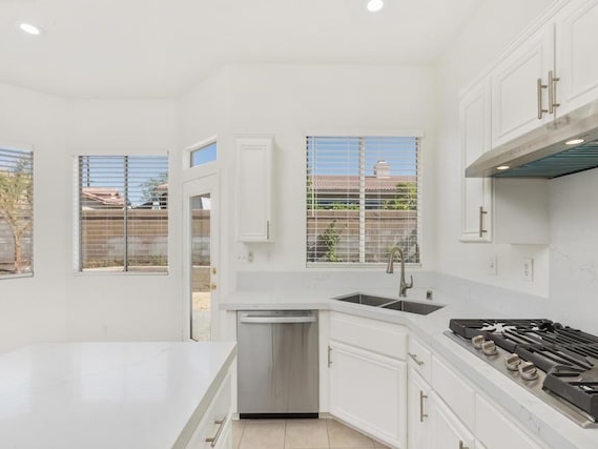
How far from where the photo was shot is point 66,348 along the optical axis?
1.34 metres

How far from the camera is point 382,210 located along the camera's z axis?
318cm

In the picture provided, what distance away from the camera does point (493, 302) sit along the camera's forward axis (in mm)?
2137

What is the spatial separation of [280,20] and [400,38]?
97 cm

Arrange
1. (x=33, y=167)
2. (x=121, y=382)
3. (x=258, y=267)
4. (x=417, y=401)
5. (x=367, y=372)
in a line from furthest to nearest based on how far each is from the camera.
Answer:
(x=33, y=167)
(x=258, y=267)
(x=367, y=372)
(x=417, y=401)
(x=121, y=382)

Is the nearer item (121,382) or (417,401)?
(121,382)

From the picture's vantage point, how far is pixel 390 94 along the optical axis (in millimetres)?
3172

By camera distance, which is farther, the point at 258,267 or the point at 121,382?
the point at 258,267

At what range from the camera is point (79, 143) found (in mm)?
4079

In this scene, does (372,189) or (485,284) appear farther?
(372,189)

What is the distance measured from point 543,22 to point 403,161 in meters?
1.85

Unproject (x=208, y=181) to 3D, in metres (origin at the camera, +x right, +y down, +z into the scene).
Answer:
(-0.89, -0.43, 3.46)

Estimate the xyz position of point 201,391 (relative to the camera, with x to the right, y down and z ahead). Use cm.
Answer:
(-27, 46, 96)

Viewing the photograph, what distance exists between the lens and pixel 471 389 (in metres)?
1.30

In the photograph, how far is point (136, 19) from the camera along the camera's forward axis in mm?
2640

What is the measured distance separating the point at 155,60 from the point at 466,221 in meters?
2.98

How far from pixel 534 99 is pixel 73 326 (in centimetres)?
474

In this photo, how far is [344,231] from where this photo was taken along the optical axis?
3186 millimetres

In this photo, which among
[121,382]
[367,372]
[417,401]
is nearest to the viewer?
[121,382]

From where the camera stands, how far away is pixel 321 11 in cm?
246

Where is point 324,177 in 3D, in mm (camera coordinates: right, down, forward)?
(234, -435, 3199)

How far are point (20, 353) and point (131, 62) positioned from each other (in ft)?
9.35

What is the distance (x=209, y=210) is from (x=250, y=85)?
1.25 m
